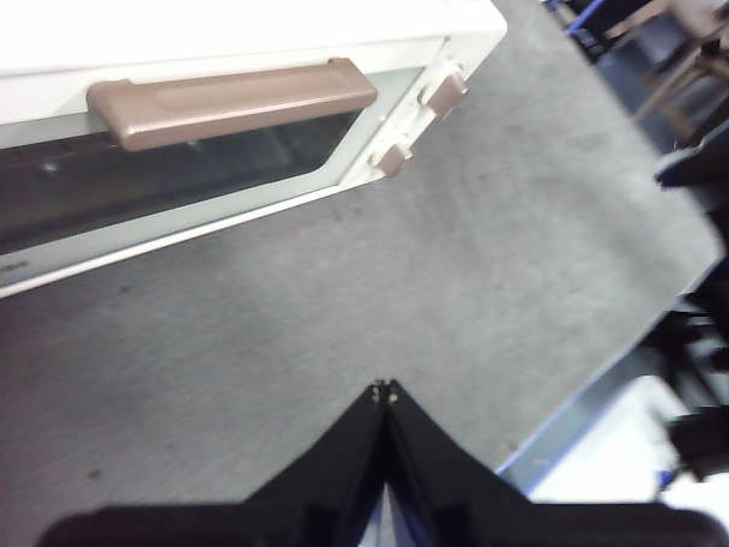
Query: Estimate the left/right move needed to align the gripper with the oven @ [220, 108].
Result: 0.069 metres left
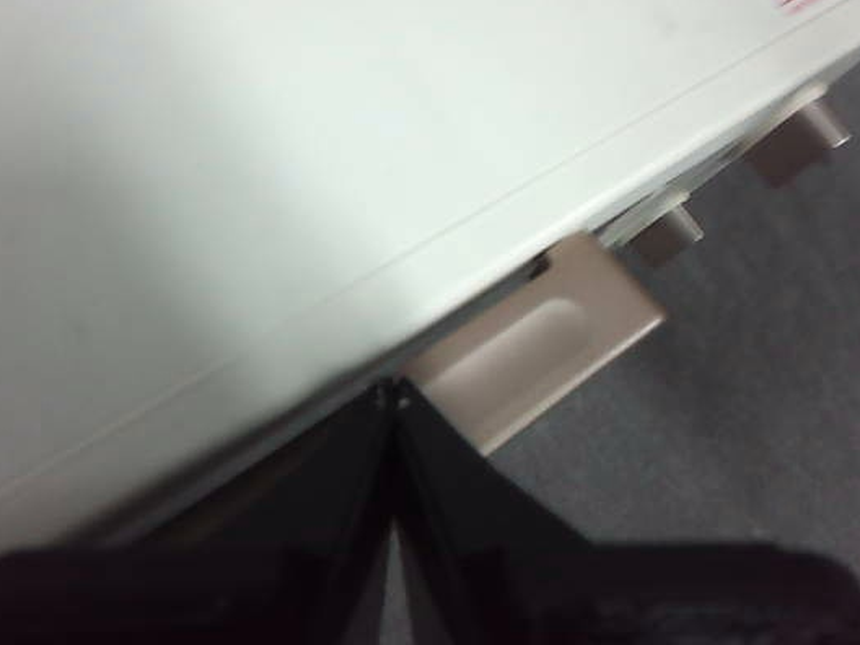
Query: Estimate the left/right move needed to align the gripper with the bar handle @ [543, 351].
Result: 0.030 metres right
